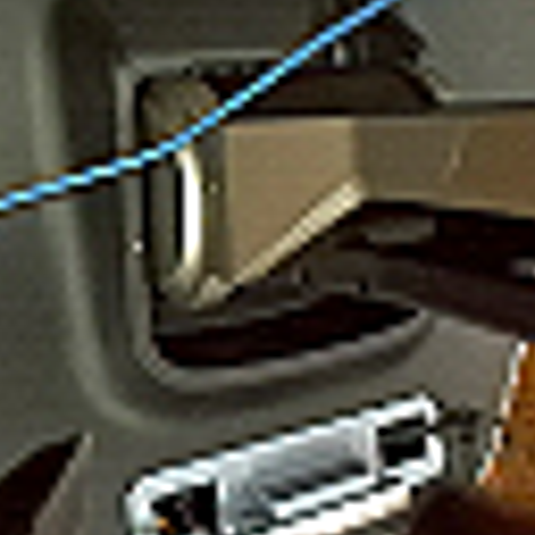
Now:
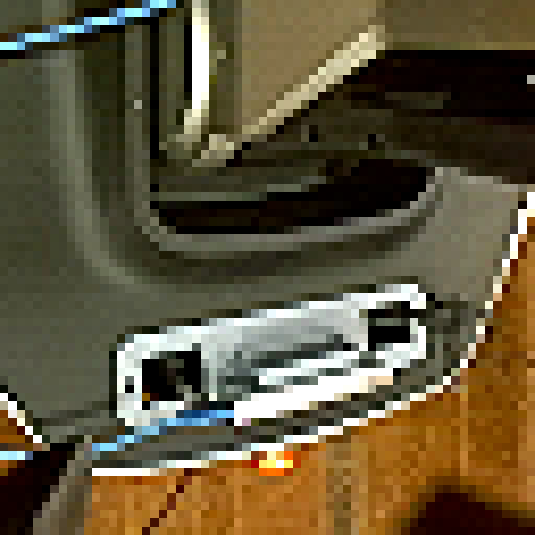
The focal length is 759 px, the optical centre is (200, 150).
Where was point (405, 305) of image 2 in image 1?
[417, 418]
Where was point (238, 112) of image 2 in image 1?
[230, 255]
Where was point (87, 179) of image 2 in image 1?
[89, 322]
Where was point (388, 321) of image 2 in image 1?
[400, 437]
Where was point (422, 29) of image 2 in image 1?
[396, 183]
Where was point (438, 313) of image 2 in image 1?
[452, 424]
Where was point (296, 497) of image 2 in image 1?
out of view
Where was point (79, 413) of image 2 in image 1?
out of view
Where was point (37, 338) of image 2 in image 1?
hidden
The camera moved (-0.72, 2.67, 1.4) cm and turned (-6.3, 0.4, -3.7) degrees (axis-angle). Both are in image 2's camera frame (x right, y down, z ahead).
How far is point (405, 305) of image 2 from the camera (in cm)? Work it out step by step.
Match in image 1: (417, 418)
Lens distortion: small
With the camera's turn undone = (417, 418) rotated by (6.3, -0.4, 3.7) degrees = (390, 340)
Disparity in y = 340 - 305 = 35 px
Pixels from centre = 340 - 150 = 190 px
Depth = (focal length * move down - pixels from centre * move ahead) / disparity = (759 * 2.67 - 190 * 1.4) / 35 = (2026.53 - 266) / 35 = 1760.53 / 35 = 50.3 cm
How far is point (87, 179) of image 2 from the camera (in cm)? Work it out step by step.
Match in image 1: (89, 322)
Lens distortion: small
With the camera's turn undone = (89, 322) rotated by (6.3, -0.4, 3.7) degrees = (78, 229)
Disparity in y = 229 - 179 = 50 px
Pixels from centre = 229 - 150 = 79 px
Depth = (focal length * move down - pixels from centre * move ahead) / disparity = (759 * 2.67 - 79 * 1.4) / 50 = (2026.53 - 110.6) / 50 = 1915.93 / 50 = 38.3 cm
